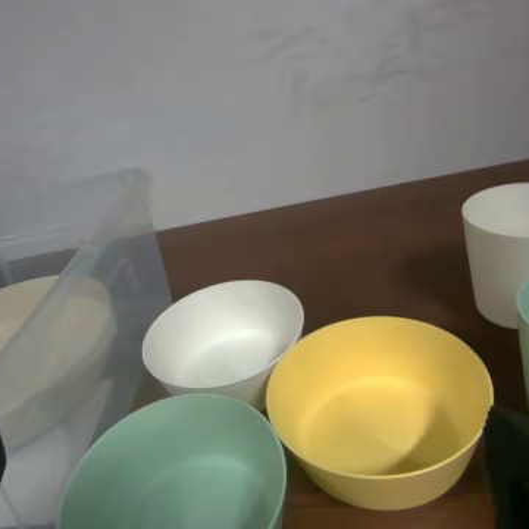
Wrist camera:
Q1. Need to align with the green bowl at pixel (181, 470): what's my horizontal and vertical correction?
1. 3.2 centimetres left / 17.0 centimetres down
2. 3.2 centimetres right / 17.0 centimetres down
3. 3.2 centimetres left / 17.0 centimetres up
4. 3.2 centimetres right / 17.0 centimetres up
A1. 1. 3.2 centimetres left / 17.0 centimetres down

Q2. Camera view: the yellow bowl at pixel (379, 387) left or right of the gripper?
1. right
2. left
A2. 1. right

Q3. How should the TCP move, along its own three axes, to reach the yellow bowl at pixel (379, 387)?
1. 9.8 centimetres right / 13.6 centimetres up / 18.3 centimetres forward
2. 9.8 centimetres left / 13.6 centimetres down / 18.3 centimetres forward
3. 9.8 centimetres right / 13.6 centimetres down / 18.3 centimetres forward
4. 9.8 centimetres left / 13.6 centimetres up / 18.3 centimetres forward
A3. 3. 9.8 centimetres right / 13.6 centimetres down / 18.3 centimetres forward

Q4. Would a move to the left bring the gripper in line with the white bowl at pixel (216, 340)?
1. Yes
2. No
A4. 1. Yes

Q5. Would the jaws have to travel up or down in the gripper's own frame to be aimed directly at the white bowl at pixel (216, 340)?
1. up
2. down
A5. 2. down

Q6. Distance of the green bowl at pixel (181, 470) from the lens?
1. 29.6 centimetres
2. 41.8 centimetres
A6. 1. 29.6 centimetres

